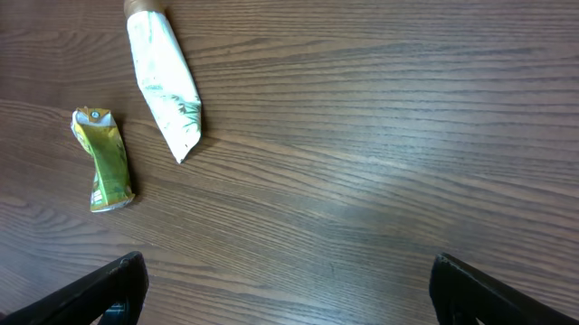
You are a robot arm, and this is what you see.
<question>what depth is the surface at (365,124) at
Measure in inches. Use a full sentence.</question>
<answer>The surface at (365,124) has a depth from the camera of 12.0 inches.</answer>
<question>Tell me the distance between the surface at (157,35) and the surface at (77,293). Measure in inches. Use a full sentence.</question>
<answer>The surface at (157,35) and the surface at (77,293) sit about 14.3 inches from each other.</answer>
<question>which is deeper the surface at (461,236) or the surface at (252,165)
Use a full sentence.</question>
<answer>Between the surface at (461,236) and the surface at (252,165), the one lying at greater depth is the surface at (252,165).</answer>
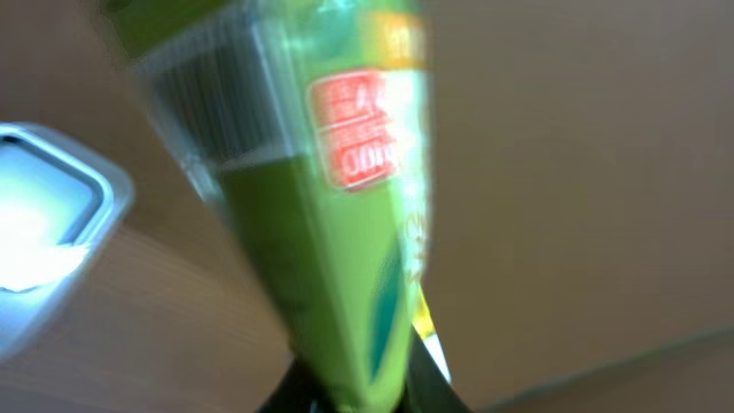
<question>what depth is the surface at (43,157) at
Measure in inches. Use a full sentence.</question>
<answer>The surface at (43,157) has a depth from the camera of 9.5 inches.</answer>
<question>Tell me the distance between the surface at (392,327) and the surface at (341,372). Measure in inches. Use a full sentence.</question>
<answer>The surface at (392,327) and the surface at (341,372) sit about 0.5 inches from each other.</answer>
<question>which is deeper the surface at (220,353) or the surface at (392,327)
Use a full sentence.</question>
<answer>Between the surface at (220,353) and the surface at (392,327), the one lying at greater depth is the surface at (220,353).</answer>
